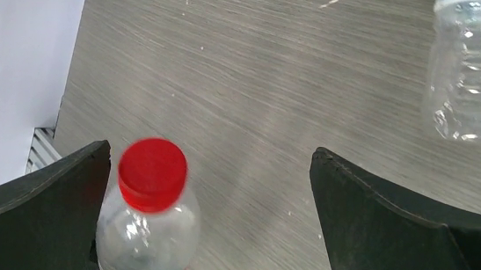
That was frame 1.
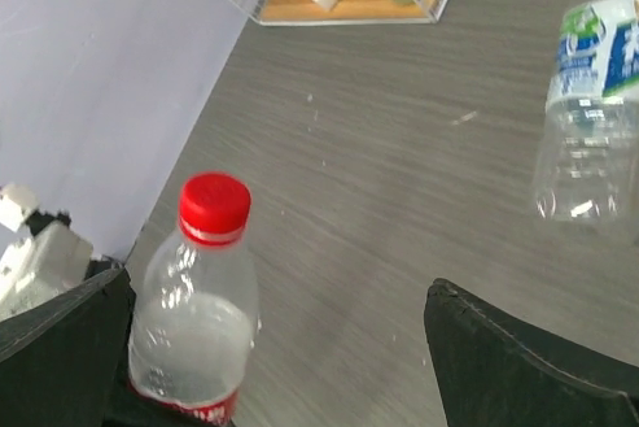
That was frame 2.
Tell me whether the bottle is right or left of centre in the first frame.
left
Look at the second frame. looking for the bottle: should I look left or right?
right
